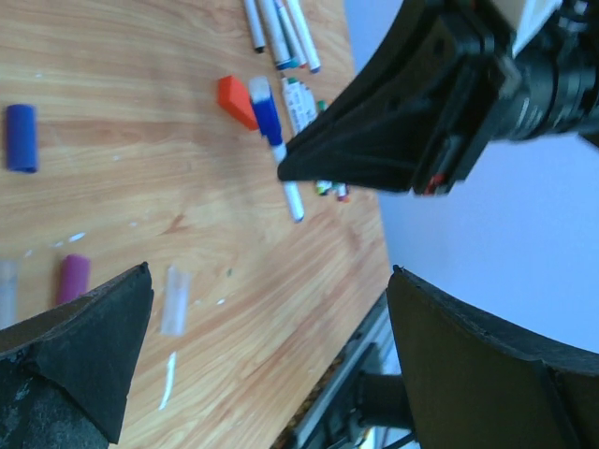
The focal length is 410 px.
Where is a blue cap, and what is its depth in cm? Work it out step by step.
Position in the image: (20, 112)
Edges: (21, 104), (21, 171)
Span in the image = 171 - 104 = 67 px
Real span ≈ 3.1 cm
Depth = focal length · real span / span in the image = 410 · 3.1 / 67 = 19.0 cm
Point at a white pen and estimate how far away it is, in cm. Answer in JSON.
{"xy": [309, 51], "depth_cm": 49.9}
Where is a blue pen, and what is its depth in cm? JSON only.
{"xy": [262, 100], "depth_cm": 20.7}
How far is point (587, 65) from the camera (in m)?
0.20
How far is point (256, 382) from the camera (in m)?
0.34
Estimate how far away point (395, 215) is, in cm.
74.8
